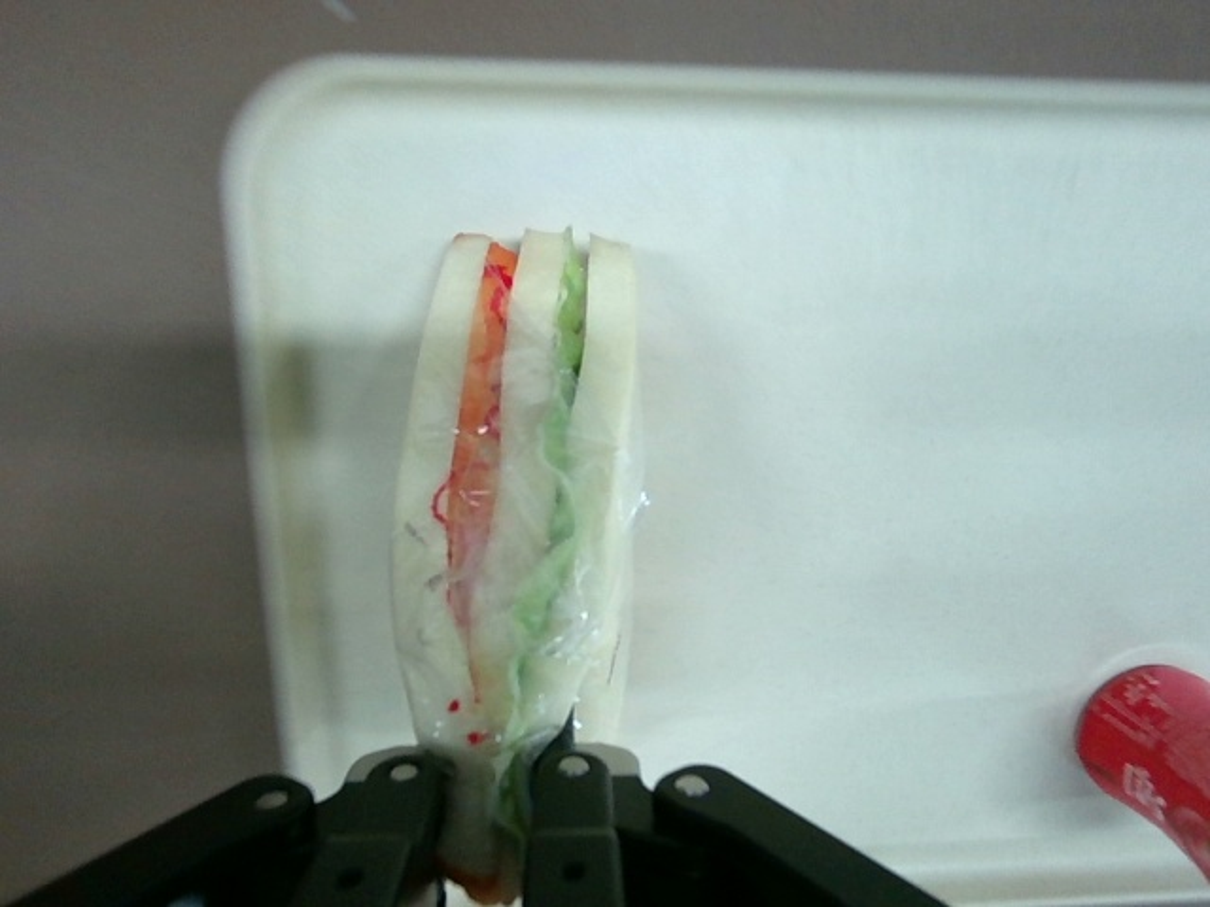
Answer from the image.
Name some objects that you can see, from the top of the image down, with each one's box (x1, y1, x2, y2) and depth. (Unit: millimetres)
- white tray: [225, 59, 1210, 905], 223 mm
- red can: [1076, 665, 1210, 879], 233 mm

